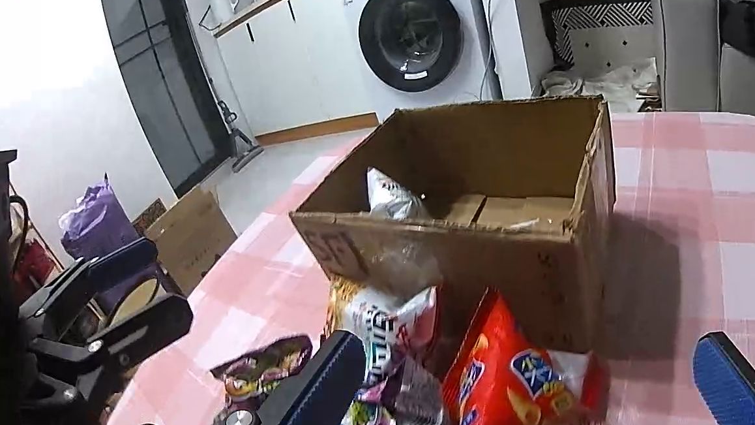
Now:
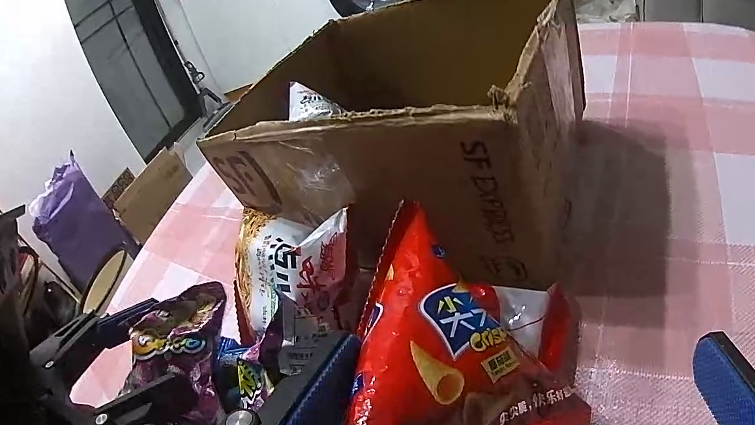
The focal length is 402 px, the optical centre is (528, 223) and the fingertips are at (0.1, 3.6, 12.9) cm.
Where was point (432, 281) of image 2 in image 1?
[515, 348]
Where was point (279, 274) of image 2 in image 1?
[376, 335]
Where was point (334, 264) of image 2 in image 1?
[424, 330]
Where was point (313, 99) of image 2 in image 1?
[391, 187]
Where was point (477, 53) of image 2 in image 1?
[531, 159]
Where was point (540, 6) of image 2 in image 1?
[585, 132]
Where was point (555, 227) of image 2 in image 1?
[595, 308]
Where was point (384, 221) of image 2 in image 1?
[466, 300]
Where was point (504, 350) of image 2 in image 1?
[563, 395]
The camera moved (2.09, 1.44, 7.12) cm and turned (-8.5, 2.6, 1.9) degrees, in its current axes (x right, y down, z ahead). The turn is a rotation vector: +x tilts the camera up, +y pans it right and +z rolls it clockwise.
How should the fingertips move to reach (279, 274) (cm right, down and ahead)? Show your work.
Match in image 1: (376, 335)
Lens distortion: too large to triangulate
Estimated depth ≈ 18.5 cm
Right of the camera ≈ -13.5 cm
Down from the camera ≈ 2.7 cm
Offset = (right, down, depth) - fingertips = (-13.5, 2.7, 18.5) - (0.1, 3.6, 12.9) = (-13.6, -0.9, 5.6) cm
Between the fingers? no
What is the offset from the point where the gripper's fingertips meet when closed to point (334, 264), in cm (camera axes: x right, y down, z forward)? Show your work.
Match in image 1: (424, 330)
Lens distortion: too large to triangulate
Estimated depth ≈ 19.2 cm
Right of the camera ≈ -10.2 cm
Down from the camera ≈ 2.1 cm
Offset = (right, down, depth) - fingertips = (-10.2, 2.1, 19.2) - (0.1, 3.6, 12.9) = (-10.3, -1.5, 6.3) cm
Between the fingers? no
